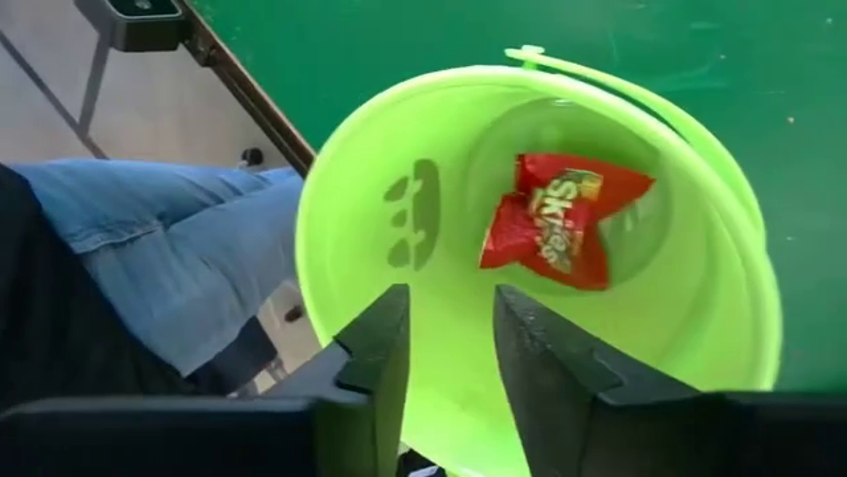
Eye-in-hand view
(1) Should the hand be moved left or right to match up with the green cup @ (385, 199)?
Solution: Left.
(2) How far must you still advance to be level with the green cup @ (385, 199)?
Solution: About 8.5 cm.
